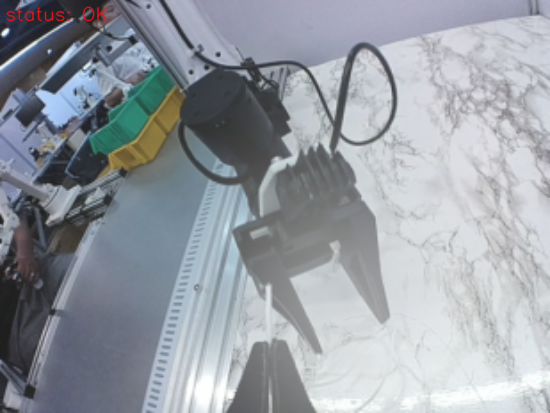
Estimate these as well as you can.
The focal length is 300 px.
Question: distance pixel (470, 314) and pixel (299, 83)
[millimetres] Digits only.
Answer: 583

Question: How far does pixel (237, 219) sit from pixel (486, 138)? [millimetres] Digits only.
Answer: 375

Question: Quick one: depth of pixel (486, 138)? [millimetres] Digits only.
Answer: 310

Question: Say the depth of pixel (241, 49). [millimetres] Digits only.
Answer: 721

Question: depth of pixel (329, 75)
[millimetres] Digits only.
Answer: 606

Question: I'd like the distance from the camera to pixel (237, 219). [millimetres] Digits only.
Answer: 443

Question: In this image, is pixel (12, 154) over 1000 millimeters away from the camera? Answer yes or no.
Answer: Yes

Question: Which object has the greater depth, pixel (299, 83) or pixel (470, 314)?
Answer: pixel (299, 83)

